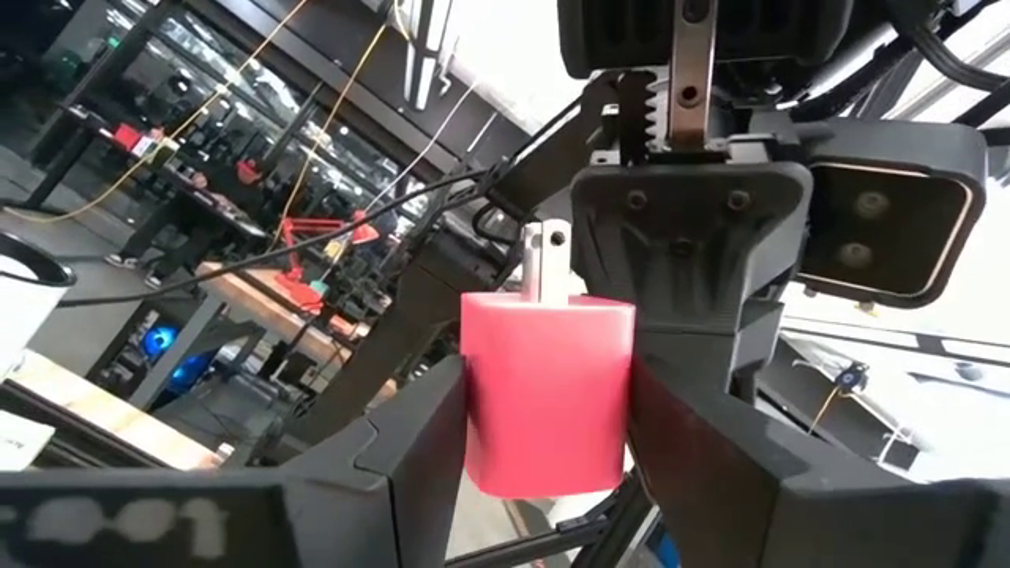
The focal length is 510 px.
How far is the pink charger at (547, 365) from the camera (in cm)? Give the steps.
True span ≈ 5.5 cm
Opposite edges: (547, 221), (547, 496)
Span in the image = 496 − 221 = 275 px
Distance = focal length × true span / span in the image = 510 × 5.5 / 275 = 10.2 cm
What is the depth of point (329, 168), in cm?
408.9
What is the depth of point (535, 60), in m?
3.434
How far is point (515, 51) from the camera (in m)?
3.468
